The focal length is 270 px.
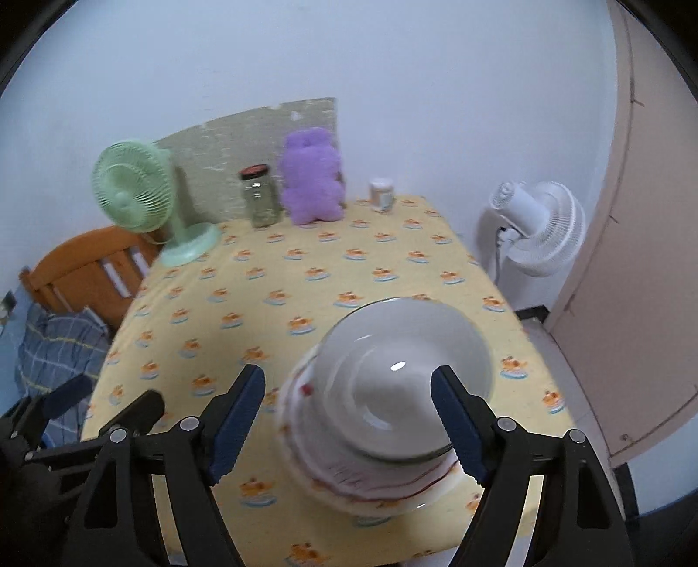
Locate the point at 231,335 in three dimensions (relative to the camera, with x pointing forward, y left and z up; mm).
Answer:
(376, 173, -55)

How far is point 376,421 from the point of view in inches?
6.75

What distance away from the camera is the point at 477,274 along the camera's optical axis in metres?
0.434

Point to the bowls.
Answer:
(405, 375)

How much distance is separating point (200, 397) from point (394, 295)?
320mm

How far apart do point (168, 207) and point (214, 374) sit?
34.9 cm

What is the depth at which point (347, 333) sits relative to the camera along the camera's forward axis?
20.8cm

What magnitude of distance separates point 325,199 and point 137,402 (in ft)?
1.731

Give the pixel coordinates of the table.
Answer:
(349,271)

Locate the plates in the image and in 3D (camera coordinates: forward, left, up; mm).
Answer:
(370,476), at (193, -20, -151)

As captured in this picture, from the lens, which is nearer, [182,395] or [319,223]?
[182,395]

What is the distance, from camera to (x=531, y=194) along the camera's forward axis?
549mm

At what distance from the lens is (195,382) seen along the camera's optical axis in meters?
0.319

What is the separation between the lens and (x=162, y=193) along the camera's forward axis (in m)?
0.392

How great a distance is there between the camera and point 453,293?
0.405 m

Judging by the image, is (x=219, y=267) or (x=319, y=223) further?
(x=319, y=223)

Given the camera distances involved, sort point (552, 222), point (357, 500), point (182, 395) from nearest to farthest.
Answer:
point (357, 500)
point (182, 395)
point (552, 222)

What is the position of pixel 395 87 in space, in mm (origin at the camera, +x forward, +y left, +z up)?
(486, -114, 504)

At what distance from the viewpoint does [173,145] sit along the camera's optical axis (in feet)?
1.612

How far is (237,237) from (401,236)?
375 mm
